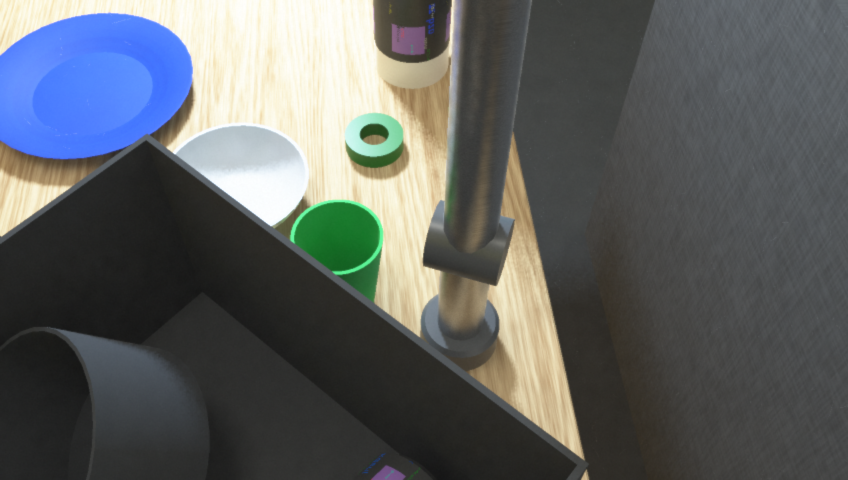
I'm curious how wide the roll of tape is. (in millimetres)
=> about 63 millimeters
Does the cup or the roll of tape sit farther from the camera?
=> the roll of tape
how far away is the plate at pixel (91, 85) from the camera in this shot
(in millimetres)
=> about 965 millimeters
